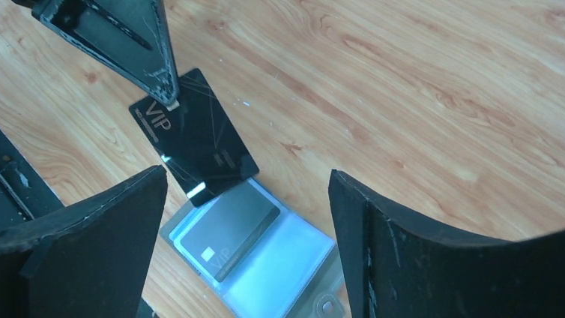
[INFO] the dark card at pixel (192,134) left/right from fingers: Left 4 cm.
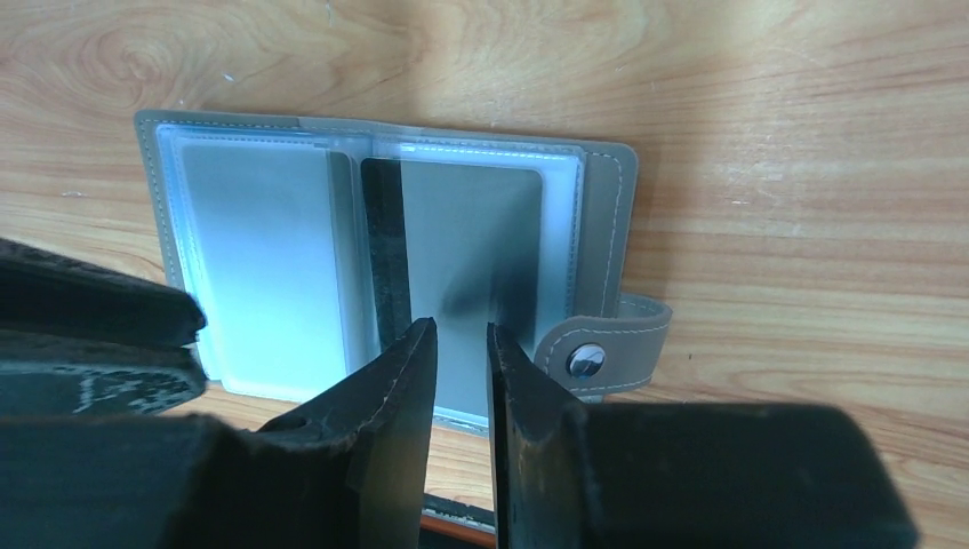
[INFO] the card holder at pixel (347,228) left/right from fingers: Left 3 cm.
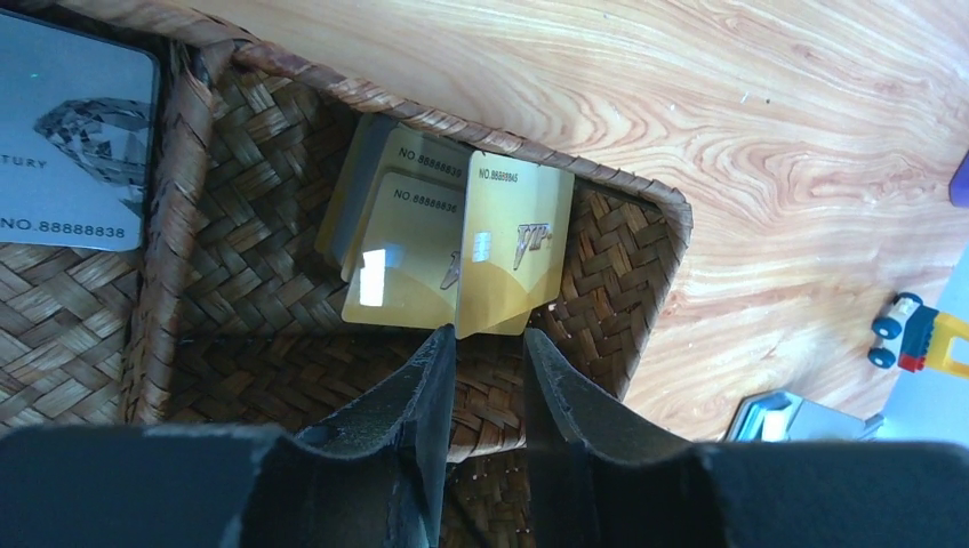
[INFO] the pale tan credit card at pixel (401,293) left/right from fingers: Left 3 cm.
